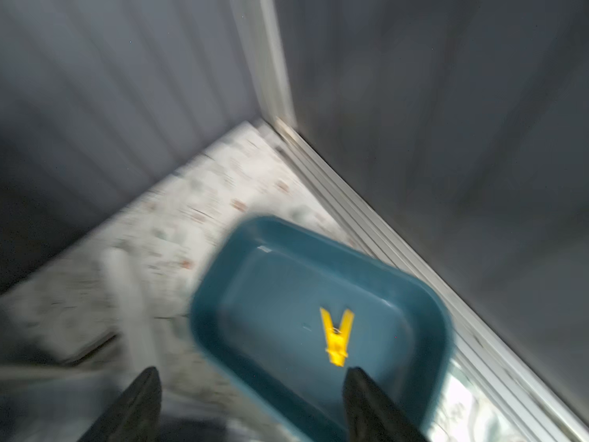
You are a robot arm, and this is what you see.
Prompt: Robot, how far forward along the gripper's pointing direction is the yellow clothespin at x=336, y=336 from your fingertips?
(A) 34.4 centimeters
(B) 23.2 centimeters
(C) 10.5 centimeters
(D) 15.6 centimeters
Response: (D) 15.6 centimeters

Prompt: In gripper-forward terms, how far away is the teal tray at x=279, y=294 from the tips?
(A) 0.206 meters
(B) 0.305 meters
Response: (A) 0.206 meters

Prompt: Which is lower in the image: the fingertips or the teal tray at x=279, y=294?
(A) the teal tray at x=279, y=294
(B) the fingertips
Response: (B) the fingertips

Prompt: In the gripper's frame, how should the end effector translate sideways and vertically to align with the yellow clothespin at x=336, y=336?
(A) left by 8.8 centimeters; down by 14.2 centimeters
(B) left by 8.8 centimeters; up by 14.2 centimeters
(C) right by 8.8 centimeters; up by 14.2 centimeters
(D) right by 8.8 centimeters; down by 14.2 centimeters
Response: (D) right by 8.8 centimeters; down by 14.2 centimeters

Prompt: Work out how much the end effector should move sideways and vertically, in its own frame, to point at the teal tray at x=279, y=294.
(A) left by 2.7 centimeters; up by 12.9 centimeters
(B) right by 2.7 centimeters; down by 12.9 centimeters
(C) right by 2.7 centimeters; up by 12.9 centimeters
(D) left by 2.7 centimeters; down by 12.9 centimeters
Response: (B) right by 2.7 centimeters; down by 12.9 centimeters

